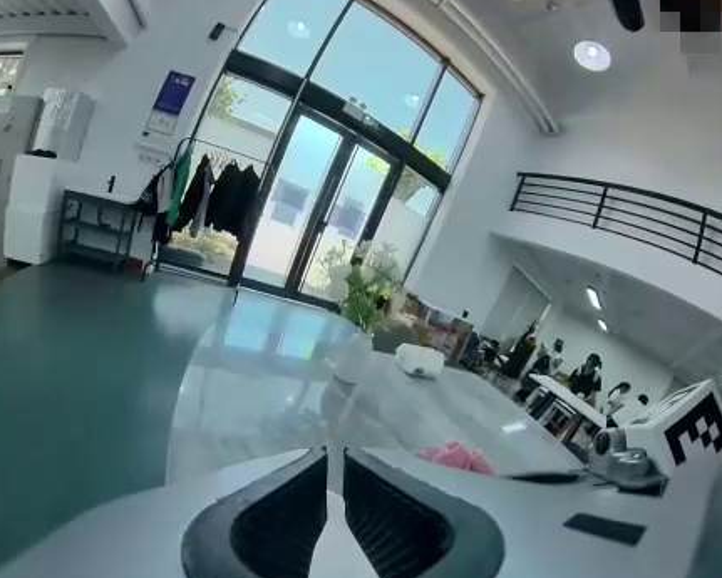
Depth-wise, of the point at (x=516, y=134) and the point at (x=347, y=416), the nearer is the point at (x=347, y=416).
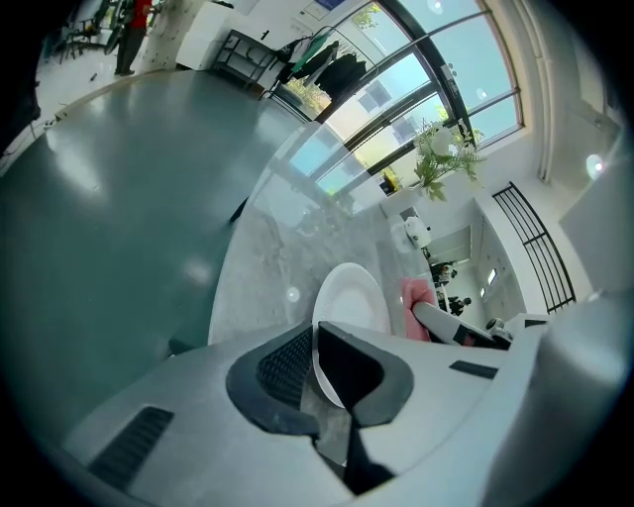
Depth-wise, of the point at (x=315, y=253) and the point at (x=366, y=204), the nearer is the point at (x=315, y=253).
